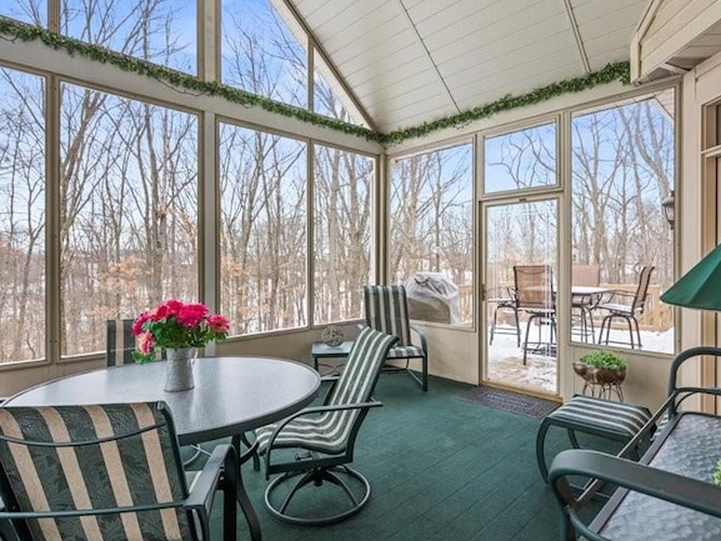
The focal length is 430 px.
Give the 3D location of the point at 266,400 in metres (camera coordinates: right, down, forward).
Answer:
(-0.42, 0.59, 1.94)

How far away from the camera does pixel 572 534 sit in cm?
94

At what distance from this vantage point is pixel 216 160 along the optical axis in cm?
415

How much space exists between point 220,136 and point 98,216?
1337mm

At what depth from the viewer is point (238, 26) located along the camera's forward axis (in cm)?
438

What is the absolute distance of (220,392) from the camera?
6.81ft

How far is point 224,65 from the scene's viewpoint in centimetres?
428

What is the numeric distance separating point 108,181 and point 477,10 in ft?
11.6

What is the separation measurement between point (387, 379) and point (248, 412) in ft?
10.7

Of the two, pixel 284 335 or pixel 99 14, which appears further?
pixel 284 335

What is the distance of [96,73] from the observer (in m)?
3.50

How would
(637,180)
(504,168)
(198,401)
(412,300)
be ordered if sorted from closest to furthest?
(198,401), (637,180), (504,168), (412,300)

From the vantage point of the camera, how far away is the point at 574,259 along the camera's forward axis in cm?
389

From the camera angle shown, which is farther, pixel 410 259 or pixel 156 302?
pixel 410 259

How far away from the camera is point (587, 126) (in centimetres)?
382

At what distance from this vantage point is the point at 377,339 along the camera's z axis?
257cm

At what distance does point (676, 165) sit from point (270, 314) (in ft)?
12.7

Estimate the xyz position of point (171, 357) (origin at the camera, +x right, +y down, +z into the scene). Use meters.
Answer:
(-0.92, 0.43, 2.10)

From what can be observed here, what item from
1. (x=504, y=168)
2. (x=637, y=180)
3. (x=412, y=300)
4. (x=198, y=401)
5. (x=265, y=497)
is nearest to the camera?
(x=198, y=401)

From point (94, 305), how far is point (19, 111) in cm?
152

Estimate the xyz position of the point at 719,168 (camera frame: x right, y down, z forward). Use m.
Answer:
(2.52, -0.72, 2.95)

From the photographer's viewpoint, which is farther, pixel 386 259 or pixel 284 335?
pixel 386 259

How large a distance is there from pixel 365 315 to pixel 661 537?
398 cm
